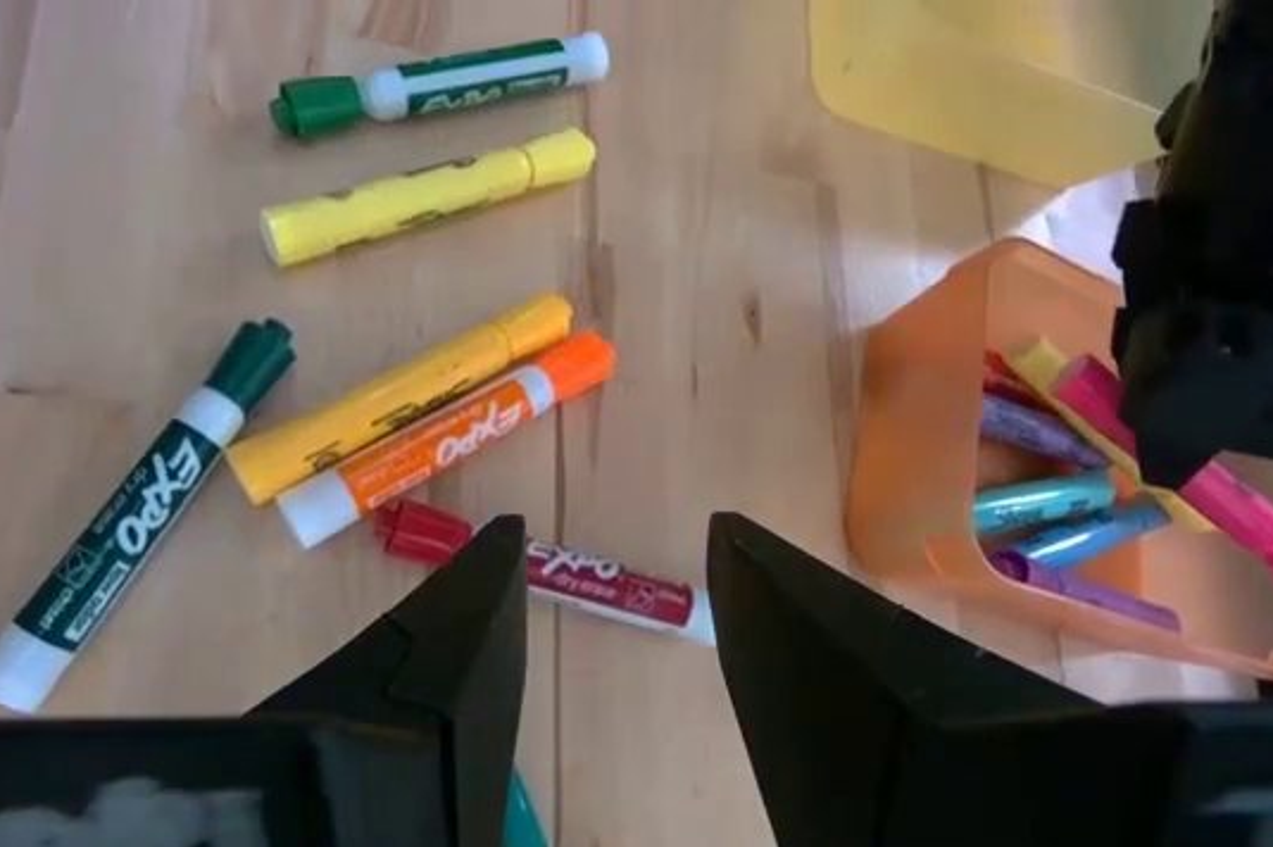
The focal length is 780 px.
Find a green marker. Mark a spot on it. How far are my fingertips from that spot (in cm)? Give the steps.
Where the fingertips would meet: at (635, 553), depth: about 10.9 cm
Green marker: at (17, 674), depth: about 18.7 cm
Ahead = object depth - fingertip depth = 18.7 - 10.9 = 7.8 cm
Right of the fingertips: about -14.3 cm
Down from the fingertips: about 4.3 cm
Total distance = sqrt(ahead^2 + right^2 + down^2) = sqrt(7.8^2 + (-14.3)^2 + 4.3^2) = 16.8 cm
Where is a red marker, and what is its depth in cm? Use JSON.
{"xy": [593, 584], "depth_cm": 24.6}
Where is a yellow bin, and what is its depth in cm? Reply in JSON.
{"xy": [1026, 84], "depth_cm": 31.4}
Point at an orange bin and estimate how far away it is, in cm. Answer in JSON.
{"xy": [1017, 296], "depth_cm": 30.0}
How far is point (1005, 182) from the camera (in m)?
0.38
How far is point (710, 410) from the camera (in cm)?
29.5
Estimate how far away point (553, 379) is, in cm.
25.7
